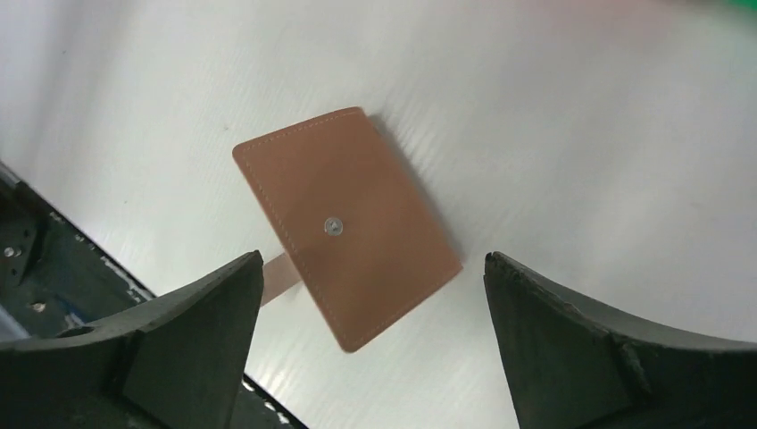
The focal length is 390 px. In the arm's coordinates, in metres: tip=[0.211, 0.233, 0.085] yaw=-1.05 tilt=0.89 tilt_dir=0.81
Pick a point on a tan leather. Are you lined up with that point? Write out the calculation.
Tan leather: pixel (324, 172)
Going straight down, the gripper lands at: (406, 244)
Offset right in the image ≈ -0.038 m
Offset up in the image ≈ 0.037 m
Image right, in the arm's axes = (cos(yaw), sin(yaw)) = (cos(-1.05), sin(-1.05)) = (0.498, -0.867)
Image up, in the arm's axes = (-sin(yaw), cos(yaw)) = (0.867, 0.498)
Move = offset right × image right + offset up × image up = -0.038 × (0.498, -0.867) + 0.037 × (0.867, 0.498) = (0.013, 0.051) m
New position = tip + move = (0.211, 0.233) + (0.013, 0.051) = (0.224, 0.284) m
Length of the move = √(0.013² + 0.051²) = 0.053 m
Lined up (within 0.02 m)? 0.053 ≥ 0.02, so no
